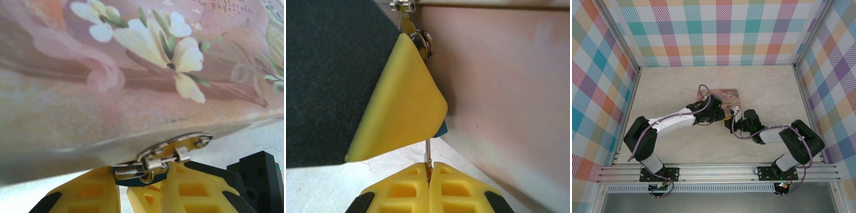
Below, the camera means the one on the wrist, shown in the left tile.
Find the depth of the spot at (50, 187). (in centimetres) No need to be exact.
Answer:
16 cm
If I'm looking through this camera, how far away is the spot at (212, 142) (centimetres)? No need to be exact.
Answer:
27 cm
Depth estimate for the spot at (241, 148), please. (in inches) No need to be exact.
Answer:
12 in
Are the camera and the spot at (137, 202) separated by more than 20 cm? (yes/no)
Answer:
No
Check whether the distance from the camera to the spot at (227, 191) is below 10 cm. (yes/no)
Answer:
Yes
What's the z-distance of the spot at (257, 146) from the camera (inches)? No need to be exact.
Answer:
13 in
